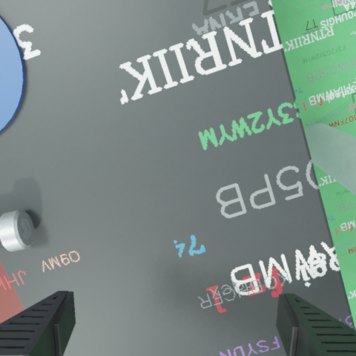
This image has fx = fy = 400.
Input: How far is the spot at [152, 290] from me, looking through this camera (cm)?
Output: 27.5 cm
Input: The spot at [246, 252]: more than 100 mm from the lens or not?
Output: yes
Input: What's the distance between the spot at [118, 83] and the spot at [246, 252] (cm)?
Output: 13.7 cm
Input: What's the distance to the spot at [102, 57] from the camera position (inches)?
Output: 9.2 in
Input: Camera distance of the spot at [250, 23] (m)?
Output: 0.227 m
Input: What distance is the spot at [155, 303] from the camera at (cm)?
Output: 27.8 cm
